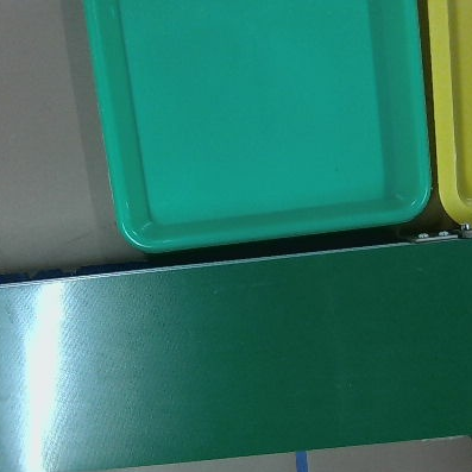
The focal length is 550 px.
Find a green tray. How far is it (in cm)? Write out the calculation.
Location: (262, 119)
Edges: (103, 127), (423, 101)
Size in pixels = √((423 - 103)² + (127 - 101)²) = 321 px
Real size ≈ 25.0 cm
Depth = focal length × real size / size in pixels = 550 × 25.0 / 321 = 42.8 cm
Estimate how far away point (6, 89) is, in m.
0.454
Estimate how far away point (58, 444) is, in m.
0.426
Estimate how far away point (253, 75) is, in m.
0.448
